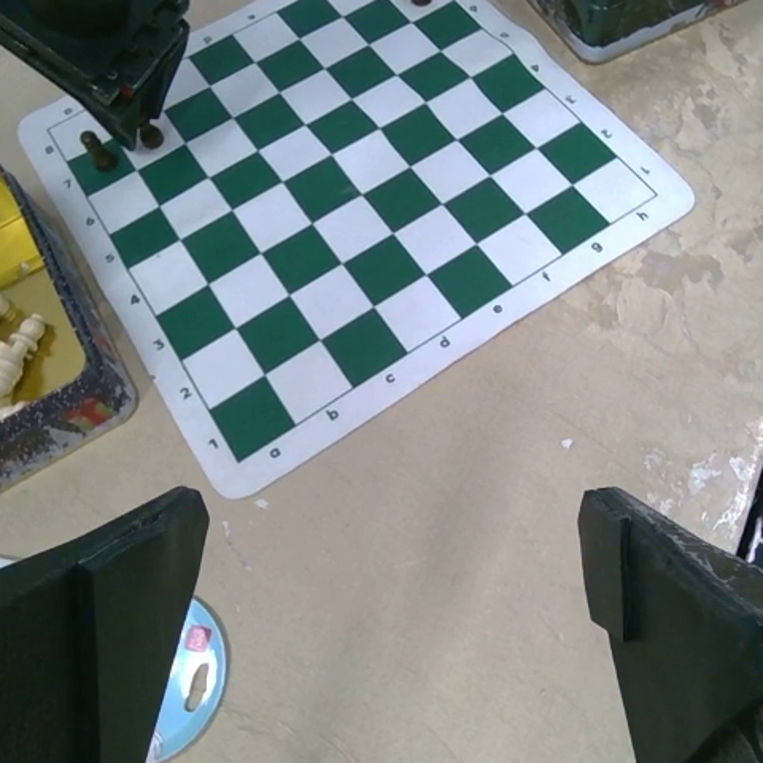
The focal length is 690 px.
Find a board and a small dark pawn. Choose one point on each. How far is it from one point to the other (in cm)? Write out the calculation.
Board: at (390, 183), depth ≈ 43.8 cm
Small dark pawn: at (105, 159), depth ≈ 45.0 cm
Offset across the image ≈ 19.1 cm
Depth offset = 45.0 - 43.8 = 1.2 cm
Distance = √(offset across the image² + depth offset²) = √(19.1² + 1.2²) = 19.1 cm
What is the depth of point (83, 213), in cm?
44.2
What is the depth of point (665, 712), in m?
0.103
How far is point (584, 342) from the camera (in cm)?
38.7
